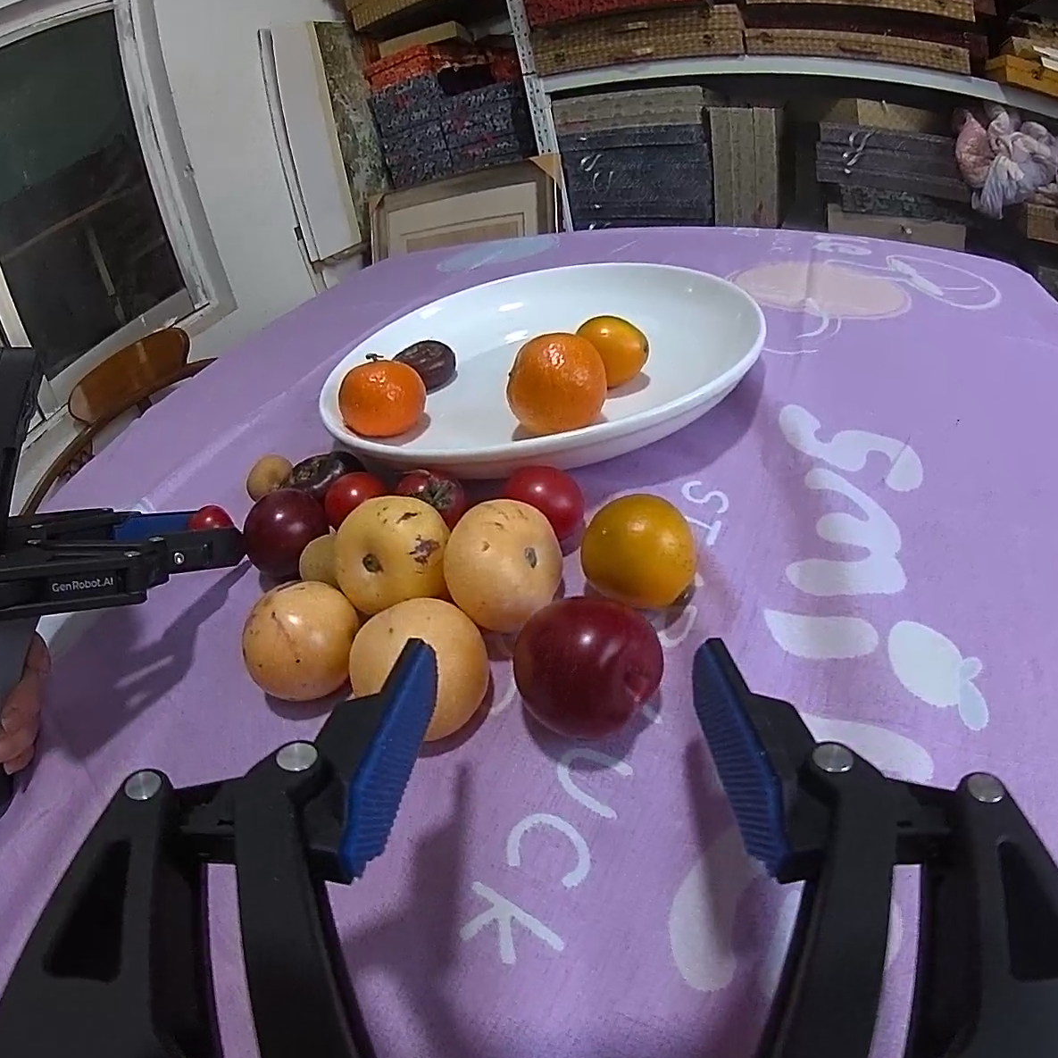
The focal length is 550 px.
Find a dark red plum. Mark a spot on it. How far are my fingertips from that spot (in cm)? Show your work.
Where the fingertips would meet: at (567, 665), depth ≈ 12.9 cm
Dark red plum: at (590, 669), depth ≈ 13.1 cm
Ahead = object depth - fingertip depth = 13.1 - 12.9 = 0.2 cm
Right of the fingertips ≈ 0.6 cm
Down from the fingertips ≈ 0.2 cm
Straight-line distance = √(ahead² + right² + down²) = √(0.2² + 0.6² + 0.2²) = 0.7 cm
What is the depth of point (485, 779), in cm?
14.8
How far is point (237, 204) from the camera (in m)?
1.14
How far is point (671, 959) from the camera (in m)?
0.10
